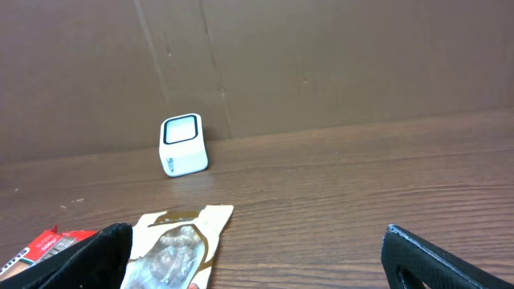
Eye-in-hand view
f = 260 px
The along-axis distance from the fingertips to the snack pack at (175, 237) works out to 183 mm.
In the photo, the snack pack at (175, 237) is found to the left of the gripper.
